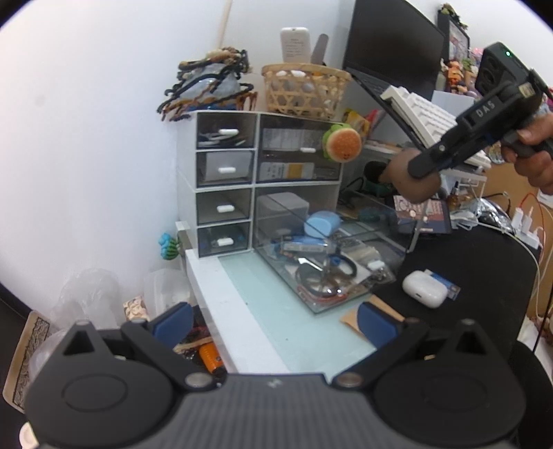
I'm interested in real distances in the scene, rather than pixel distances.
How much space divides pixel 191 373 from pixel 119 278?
17.98 inches

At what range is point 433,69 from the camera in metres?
0.459

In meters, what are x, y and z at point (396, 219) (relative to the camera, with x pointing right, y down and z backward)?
(0.149, -0.030, -0.286)

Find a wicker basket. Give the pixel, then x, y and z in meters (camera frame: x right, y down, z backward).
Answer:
(306, 92), at (0.036, -0.175, -0.257)

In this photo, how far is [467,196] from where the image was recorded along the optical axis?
66.0 centimetres

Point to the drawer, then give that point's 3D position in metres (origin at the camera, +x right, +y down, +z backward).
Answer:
(346, 301), at (0.077, 0.062, -0.264)

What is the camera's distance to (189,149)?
274mm

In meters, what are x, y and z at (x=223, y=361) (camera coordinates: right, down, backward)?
(-0.047, 0.108, -0.213)

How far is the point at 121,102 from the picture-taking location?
0.978 feet

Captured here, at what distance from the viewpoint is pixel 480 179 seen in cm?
42.2

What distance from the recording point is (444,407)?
4.1 centimetres

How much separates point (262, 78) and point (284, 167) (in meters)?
0.199

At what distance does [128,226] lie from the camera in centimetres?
39.2

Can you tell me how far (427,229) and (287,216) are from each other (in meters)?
0.303

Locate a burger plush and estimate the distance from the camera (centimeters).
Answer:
(342, 143), 30.9 centimeters

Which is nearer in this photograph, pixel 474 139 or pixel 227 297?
pixel 474 139

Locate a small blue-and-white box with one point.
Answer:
(446, 283)

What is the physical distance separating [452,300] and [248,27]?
529mm

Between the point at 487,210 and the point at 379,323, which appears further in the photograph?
the point at 487,210

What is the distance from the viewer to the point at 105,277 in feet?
1.285
